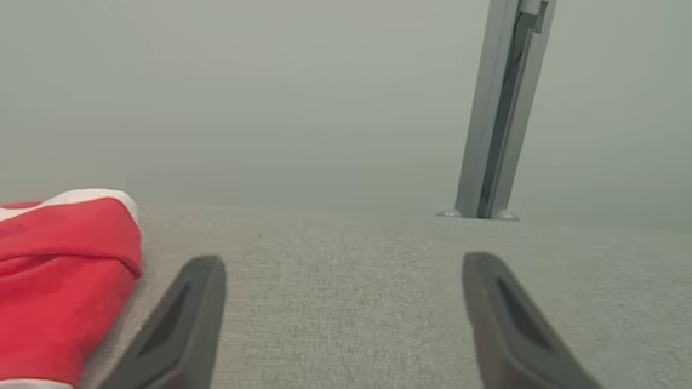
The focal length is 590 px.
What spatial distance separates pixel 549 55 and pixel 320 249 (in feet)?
1.411

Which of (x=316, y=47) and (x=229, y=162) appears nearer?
(x=316, y=47)

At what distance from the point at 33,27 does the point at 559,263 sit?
61.7cm

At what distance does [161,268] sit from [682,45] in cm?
61.8

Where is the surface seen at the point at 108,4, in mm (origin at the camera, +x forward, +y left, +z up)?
(672, 260, 208)

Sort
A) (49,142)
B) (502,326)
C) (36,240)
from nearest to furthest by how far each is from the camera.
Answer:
(502,326), (36,240), (49,142)

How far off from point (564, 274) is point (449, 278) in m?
0.078

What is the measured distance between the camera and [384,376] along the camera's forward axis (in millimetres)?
276

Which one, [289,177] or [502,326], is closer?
[502,326]

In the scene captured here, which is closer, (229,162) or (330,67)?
(330,67)

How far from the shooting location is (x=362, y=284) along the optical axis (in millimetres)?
350

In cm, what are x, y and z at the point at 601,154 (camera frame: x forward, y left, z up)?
(72.9, -31.3, 4.8)

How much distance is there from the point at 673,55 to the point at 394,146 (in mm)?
331

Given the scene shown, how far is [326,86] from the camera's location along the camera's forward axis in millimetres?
701

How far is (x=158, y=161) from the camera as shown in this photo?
0.746 meters

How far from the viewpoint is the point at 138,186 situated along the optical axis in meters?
0.761

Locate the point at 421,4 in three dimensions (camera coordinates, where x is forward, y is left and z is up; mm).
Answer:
(660, -82, 205)

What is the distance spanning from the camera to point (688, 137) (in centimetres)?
71.5

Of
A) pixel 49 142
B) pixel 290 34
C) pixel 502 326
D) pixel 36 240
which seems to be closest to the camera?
pixel 502 326

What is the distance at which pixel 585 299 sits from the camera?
348 millimetres

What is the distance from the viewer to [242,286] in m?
0.341

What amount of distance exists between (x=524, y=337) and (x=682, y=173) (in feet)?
2.501

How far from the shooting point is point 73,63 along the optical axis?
0.699 m
